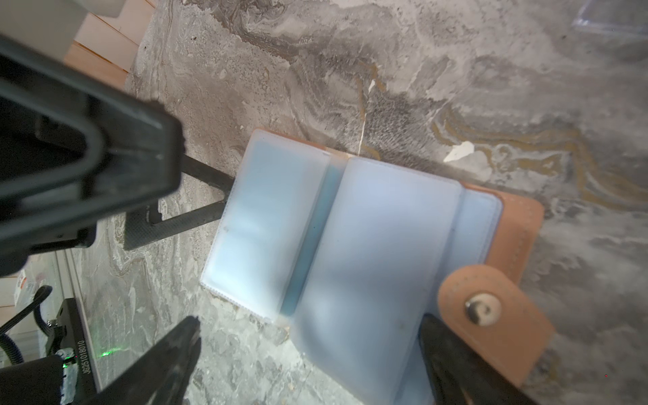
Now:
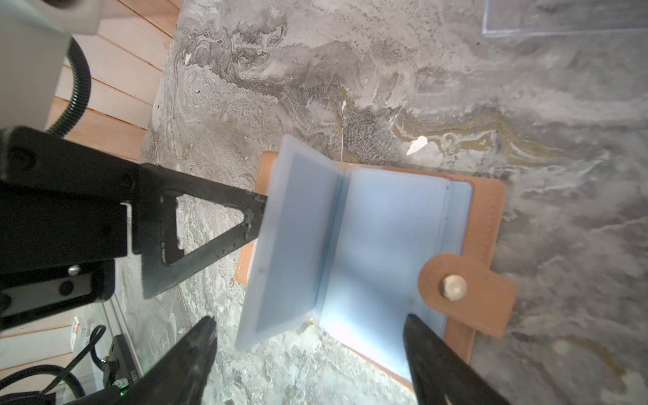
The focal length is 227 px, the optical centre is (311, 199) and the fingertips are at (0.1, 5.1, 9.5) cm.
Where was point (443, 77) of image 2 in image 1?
[508, 73]
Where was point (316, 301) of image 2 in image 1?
[294, 310]
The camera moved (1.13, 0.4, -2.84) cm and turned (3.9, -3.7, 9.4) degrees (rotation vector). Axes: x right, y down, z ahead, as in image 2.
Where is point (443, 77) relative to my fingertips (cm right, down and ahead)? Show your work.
Same point in image 1: (508, 73)
Lens distortion: small
With the camera's turn undone = (508, 73) rotated by (-3.9, 3.7, -9.4) degrees = (503, 54)
Shift in x = 503 - 443 = 60 px
Pixels from centre = 503 - 311 = 192 px
Depth = (focal length * move right - pixels from centre * move ahead) / shift = (227 * 1.13 - 192 * (-2.84)) / 60 = (256.51 - (-545.28)) / 60 = 801.79 / 60 = 13.4 cm
Right of the camera ≈ 7.9 cm
Down from the camera ≈ -6.8 cm
From the fingertips = (right, down, depth) - fingertips = (7.9, -6.8, 13.4) - (0.1, 5.1, 9.5) = (7.8, -11.9, 3.9) cm
Between the fingers? no
